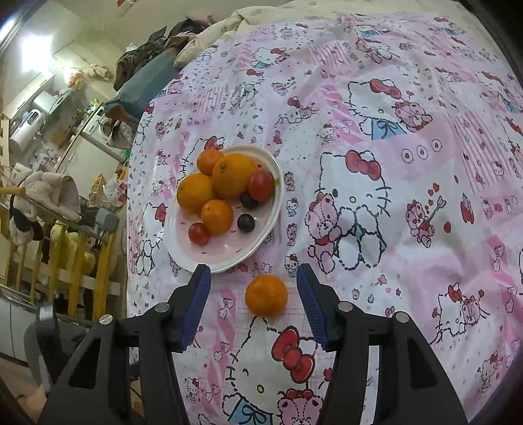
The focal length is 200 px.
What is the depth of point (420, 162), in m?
0.161
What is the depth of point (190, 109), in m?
0.435
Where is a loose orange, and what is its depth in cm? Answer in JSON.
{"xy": [265, 295], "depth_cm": 17.9}
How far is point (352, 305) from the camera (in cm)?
7.4
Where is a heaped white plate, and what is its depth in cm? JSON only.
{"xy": [261, 238], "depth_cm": 21.2}
